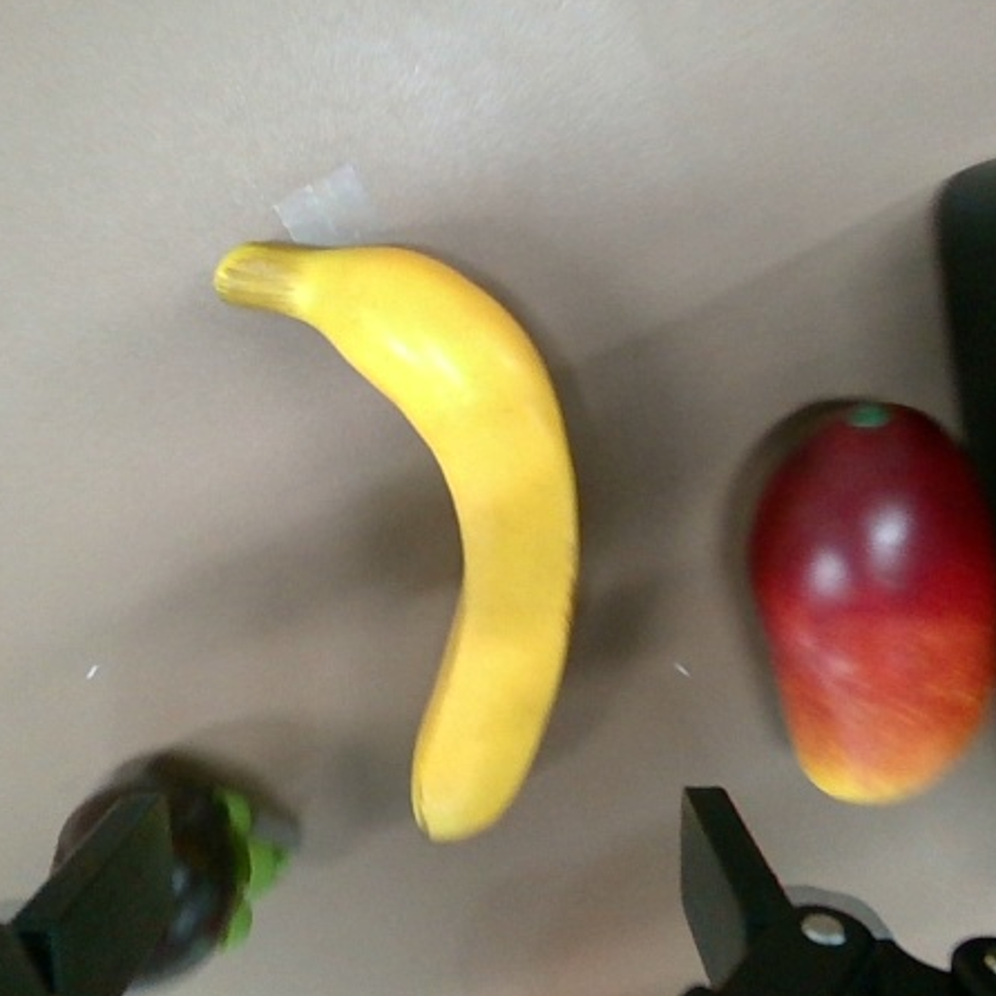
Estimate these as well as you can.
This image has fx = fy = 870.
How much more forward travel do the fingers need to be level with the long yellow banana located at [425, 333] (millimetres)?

around 61 millimetres

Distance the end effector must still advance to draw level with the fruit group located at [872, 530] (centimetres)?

around 5.4 centimetres

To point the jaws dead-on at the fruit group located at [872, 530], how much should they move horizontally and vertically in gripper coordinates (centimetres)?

right by 10.6 centimetres; up by 4.6 centimetres

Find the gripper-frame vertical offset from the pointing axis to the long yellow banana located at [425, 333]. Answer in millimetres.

up by 95 millimetres

